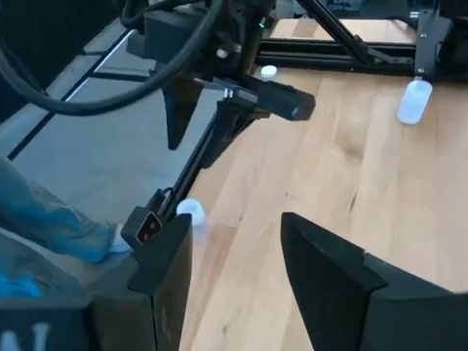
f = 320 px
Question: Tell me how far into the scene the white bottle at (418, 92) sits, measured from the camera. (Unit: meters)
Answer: I'd say 0.454 meters.

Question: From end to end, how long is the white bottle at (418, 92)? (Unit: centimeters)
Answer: Roughly 6.8 centimeters at its longest.

